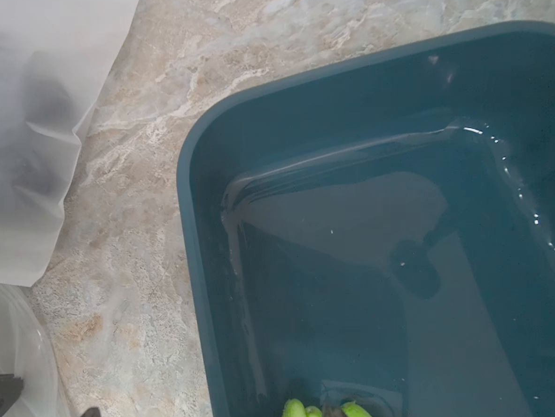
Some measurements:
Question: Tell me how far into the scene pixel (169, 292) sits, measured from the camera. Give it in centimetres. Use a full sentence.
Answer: Pixel (169, 292) appears at a camera distance of 21.8 centimetres.

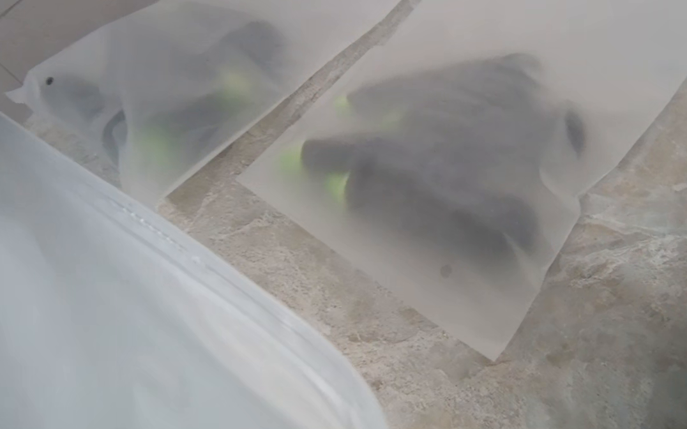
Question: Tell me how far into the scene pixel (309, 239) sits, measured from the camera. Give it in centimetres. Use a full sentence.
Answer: Pixel (309, 239) appears at a camera distance of 34.4 centimetres.

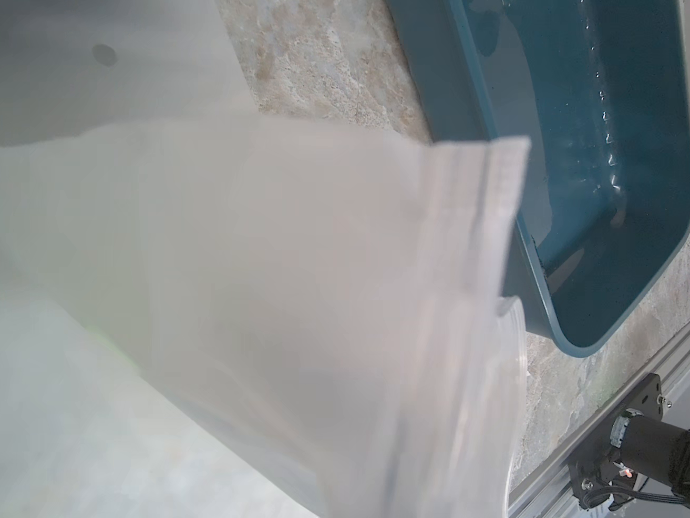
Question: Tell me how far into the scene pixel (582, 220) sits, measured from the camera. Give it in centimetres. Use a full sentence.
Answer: Pixel (582, 220) appears at a camera distance of 34.3 centimetres.

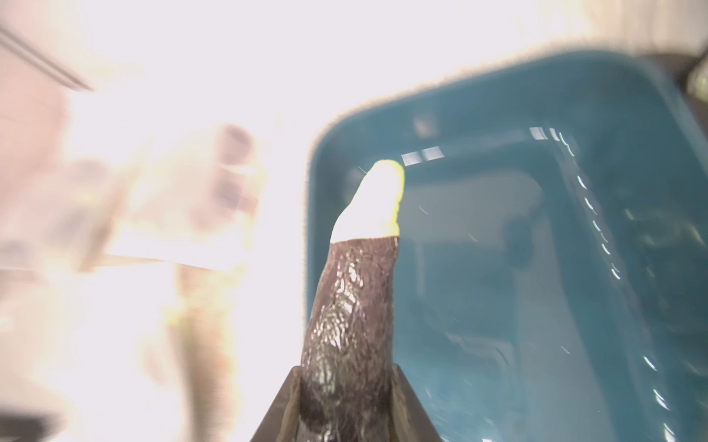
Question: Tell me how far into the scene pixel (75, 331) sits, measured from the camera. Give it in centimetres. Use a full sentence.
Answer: Pixel (75, 331) appears at a camera distance of 36.8 centimetres.

